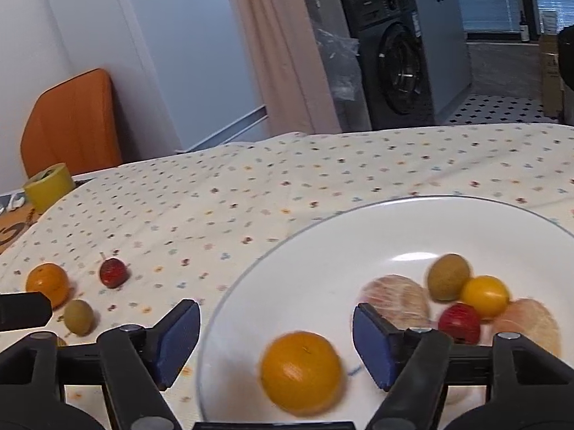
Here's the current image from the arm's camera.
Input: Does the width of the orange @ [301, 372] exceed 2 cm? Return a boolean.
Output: True
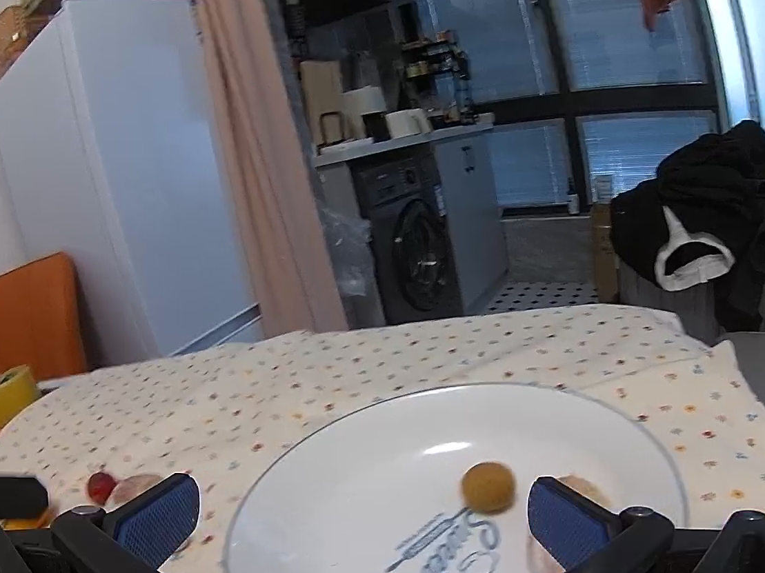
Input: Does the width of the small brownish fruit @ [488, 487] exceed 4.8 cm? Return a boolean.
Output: False
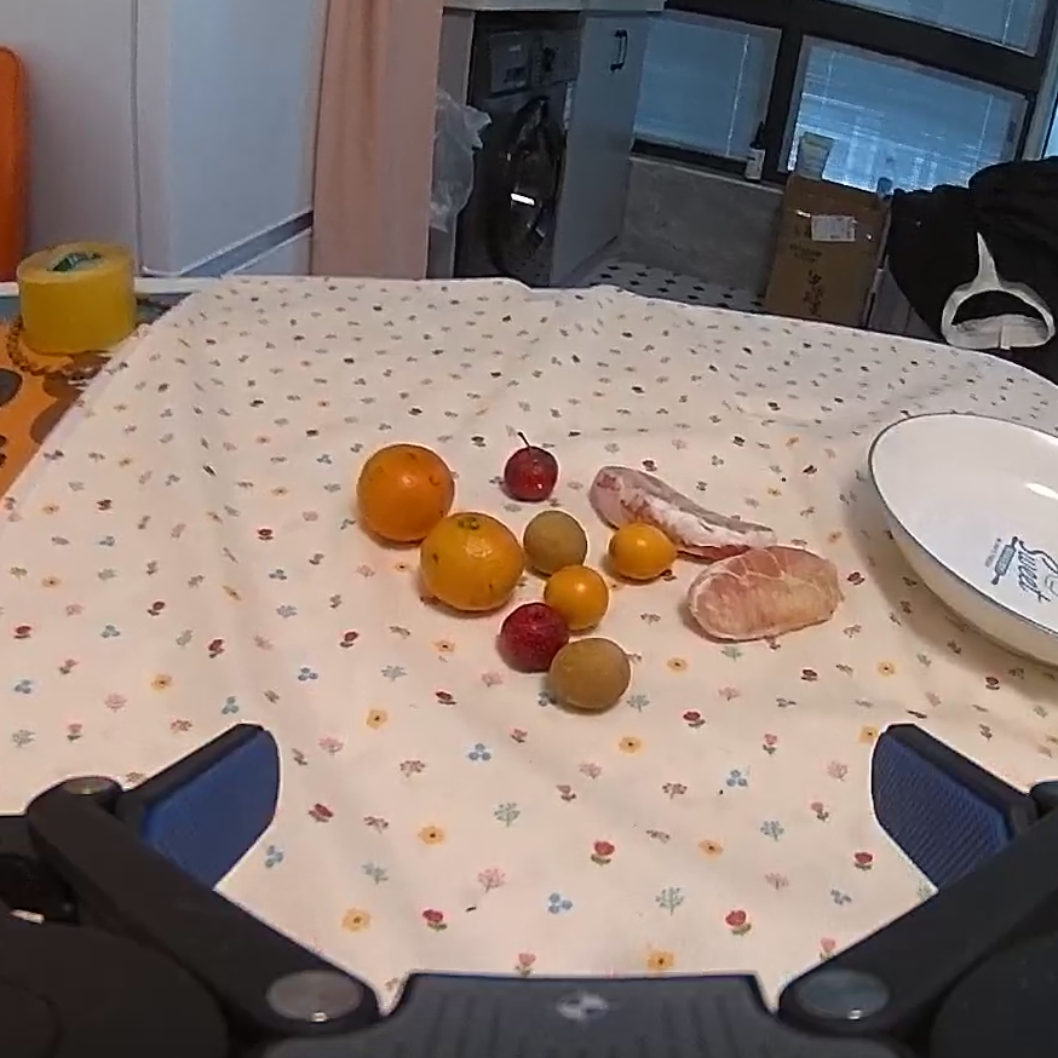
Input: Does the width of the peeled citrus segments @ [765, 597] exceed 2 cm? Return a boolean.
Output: True
